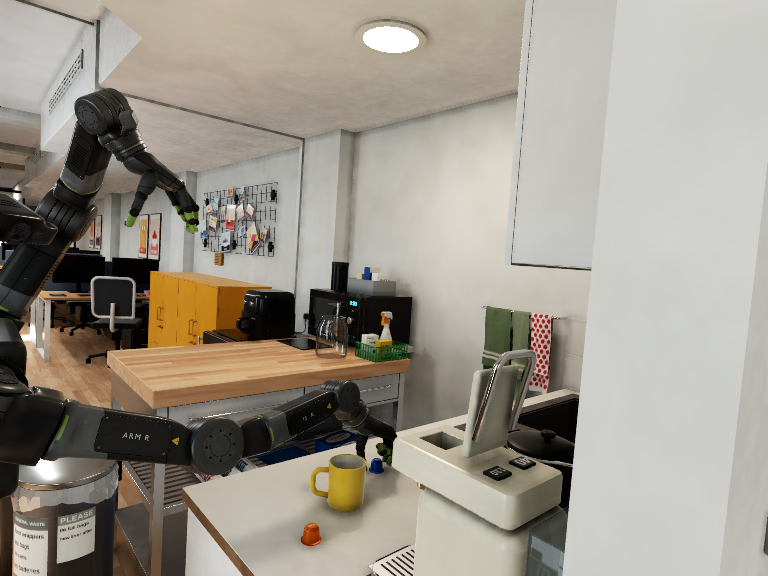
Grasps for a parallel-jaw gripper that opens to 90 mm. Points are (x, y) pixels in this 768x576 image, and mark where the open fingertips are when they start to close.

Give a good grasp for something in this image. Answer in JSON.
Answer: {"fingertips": [[291, 540], [330, 535]]}

